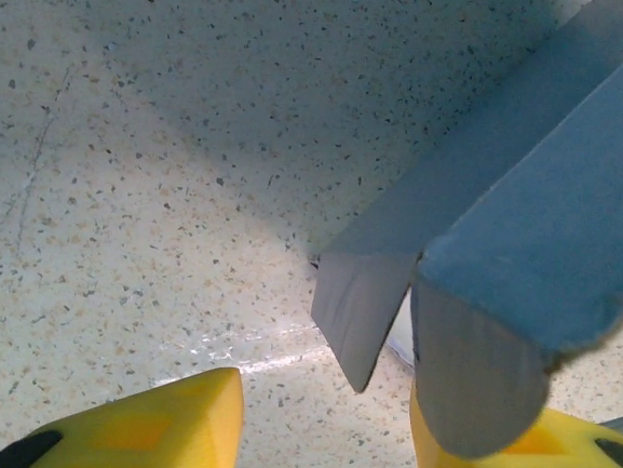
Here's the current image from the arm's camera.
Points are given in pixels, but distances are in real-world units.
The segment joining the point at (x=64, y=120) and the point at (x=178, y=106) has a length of 5.0 centimeters.
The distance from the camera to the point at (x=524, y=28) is 23.9 centimeters.
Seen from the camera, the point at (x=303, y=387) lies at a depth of 23.4 centimeters.
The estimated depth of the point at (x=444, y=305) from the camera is 6.3 centimeters.
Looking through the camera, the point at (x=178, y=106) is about 19.9 centimeters away.
